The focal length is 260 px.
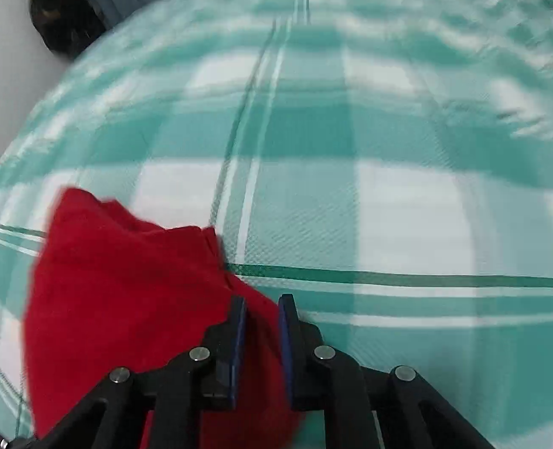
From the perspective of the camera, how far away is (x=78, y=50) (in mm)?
1260

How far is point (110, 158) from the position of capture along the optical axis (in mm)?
212

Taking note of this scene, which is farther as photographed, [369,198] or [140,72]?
[140,72]

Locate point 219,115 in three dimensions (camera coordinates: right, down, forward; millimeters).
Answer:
(-48, -95, 209)

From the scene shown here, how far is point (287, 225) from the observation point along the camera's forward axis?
148 mm

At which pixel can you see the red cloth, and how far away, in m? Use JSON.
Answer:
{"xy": [121, 296], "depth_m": 0.126}

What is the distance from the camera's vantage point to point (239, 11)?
37.0cm

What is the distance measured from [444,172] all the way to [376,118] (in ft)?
0.216

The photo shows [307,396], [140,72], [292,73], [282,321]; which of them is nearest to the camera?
[307,396]

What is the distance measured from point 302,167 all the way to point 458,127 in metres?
0.136

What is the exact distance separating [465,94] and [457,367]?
232mm

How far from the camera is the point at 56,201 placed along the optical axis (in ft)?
0.669

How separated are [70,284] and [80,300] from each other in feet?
0.055

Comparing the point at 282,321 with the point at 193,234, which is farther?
the point at 193,234

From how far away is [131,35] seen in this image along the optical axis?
20.16 inches

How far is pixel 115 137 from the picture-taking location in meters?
0.228

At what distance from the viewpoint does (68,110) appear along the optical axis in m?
0.331

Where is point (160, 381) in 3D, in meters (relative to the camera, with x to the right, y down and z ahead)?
(-0.035, 0.048, 0.064)
